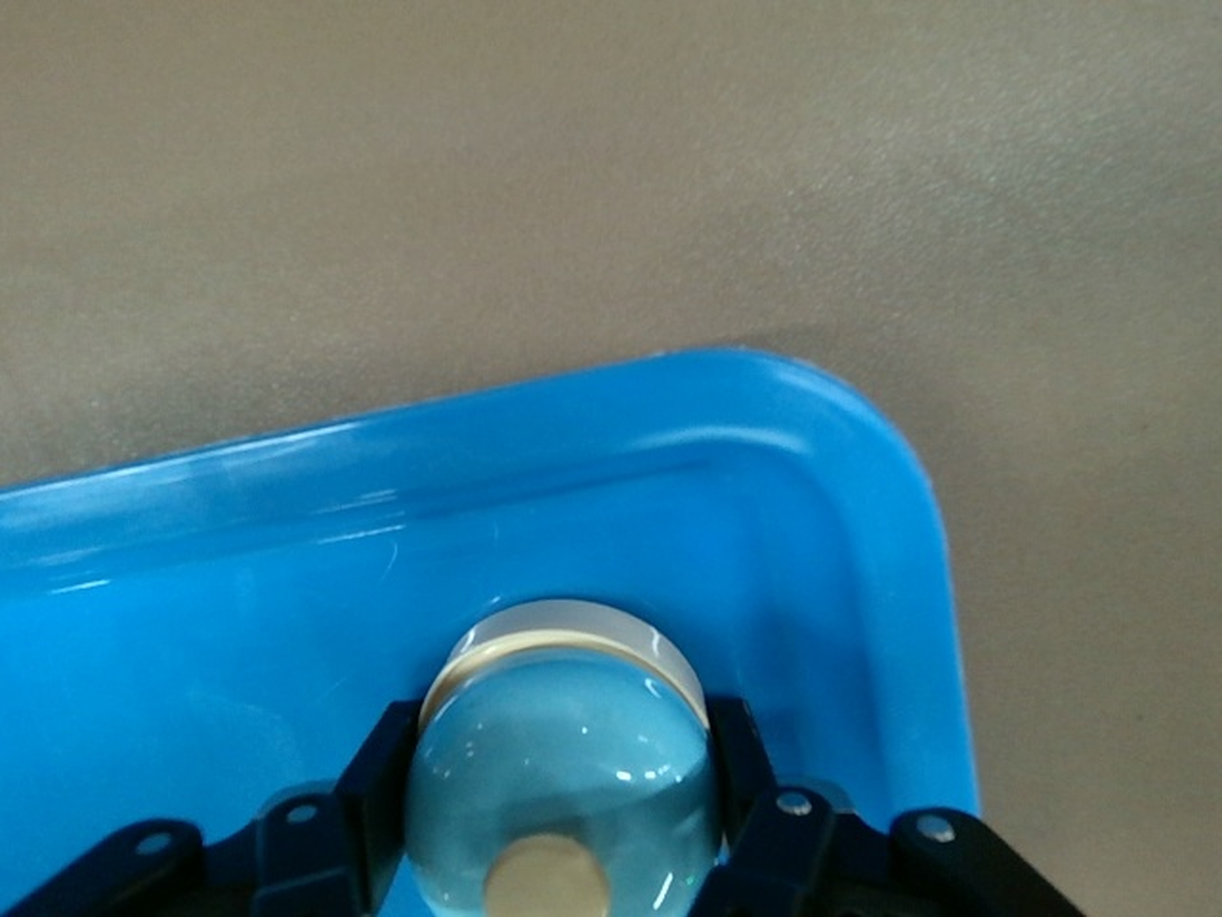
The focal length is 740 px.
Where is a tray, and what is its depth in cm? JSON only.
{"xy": [800, 497], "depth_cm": 12.8}
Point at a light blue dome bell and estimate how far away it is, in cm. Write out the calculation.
Location: (562, 765)
Endpoints: (413, 758), (711, 758)
Size in pixels = 711 - 413 = 298 px
Physical size ≈ 5.3 cm
Depth = focal length * physical size / size in pixels = 740 * 5.3 / 298 = 13.2 cm
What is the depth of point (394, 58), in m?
0.14
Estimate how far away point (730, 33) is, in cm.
13.2
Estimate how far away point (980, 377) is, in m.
0.14
